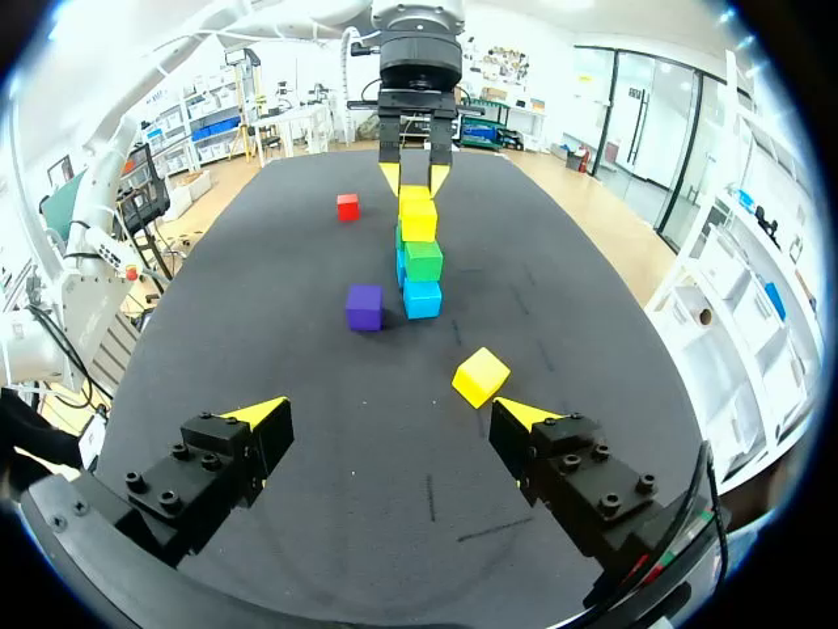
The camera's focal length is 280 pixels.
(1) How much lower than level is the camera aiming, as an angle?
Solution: 49°
